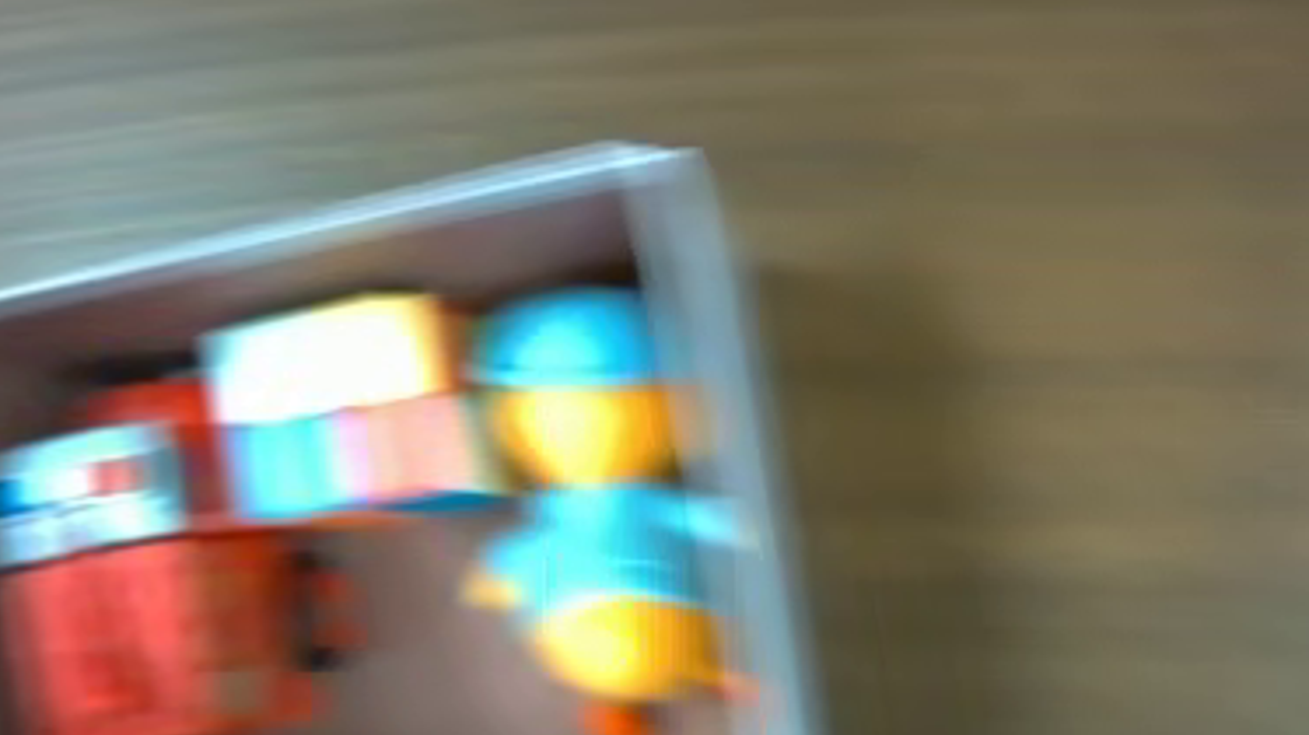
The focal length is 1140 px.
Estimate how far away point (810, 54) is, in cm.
31.1
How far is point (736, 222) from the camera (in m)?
0.313
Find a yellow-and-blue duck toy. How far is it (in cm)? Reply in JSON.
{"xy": [593, 568], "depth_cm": 27.0}
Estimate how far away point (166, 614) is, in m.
0.272
